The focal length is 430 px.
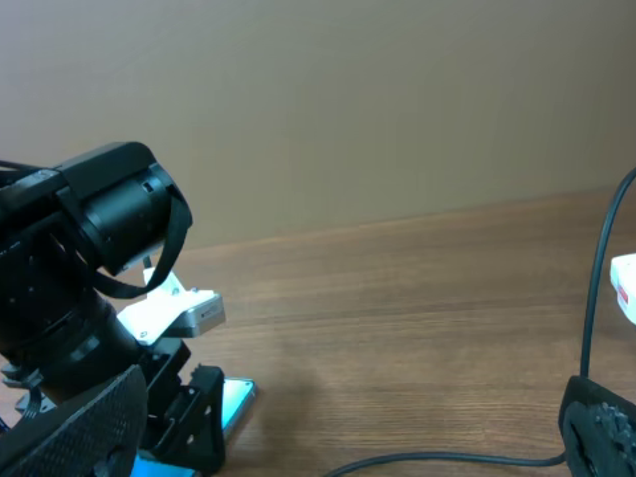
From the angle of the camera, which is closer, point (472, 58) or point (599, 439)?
point (599, 439)

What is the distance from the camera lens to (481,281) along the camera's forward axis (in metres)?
0.43

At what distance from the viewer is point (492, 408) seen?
0.29m

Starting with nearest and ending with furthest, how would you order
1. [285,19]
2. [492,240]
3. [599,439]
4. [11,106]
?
1. [599,439]
2. [492,240]
3. [285,19]
4. [11,106]

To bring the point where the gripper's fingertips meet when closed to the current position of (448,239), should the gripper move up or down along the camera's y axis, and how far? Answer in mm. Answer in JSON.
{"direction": "up", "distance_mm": 34}

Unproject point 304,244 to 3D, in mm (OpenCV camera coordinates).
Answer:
(-19, 9, 637)

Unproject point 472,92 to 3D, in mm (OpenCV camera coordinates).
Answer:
(198, -188, 533)

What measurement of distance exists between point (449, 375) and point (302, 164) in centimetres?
39.3

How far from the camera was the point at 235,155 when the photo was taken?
652 mm

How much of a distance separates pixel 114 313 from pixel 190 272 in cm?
39.3

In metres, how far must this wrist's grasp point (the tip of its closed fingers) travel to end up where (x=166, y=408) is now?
0.21

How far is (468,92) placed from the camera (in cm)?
53.5

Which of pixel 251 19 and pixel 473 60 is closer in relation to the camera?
pixel 473 60

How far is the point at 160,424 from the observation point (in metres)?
0.26

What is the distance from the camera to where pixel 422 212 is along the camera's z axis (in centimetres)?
62.5

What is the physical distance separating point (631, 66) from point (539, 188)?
17.7cm

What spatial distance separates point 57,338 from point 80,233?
0.187ft

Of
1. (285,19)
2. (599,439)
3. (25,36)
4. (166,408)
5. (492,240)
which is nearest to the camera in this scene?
(599,439)

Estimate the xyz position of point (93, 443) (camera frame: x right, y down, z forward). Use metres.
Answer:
(-0.040, 0.037, 0.080)

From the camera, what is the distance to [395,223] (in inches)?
24.41

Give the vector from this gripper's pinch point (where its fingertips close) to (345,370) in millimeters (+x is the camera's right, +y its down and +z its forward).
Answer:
(16, 80, 278)

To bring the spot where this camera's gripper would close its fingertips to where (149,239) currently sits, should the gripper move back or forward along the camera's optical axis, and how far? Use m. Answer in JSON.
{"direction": "forward", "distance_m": 0.172}

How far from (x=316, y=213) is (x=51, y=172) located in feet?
1.48

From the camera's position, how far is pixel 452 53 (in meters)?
0.52

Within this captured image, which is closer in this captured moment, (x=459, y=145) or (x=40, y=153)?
(x=459, y=145)

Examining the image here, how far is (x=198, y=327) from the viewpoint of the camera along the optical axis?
32.0cm

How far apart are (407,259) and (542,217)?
17.9 centimetres
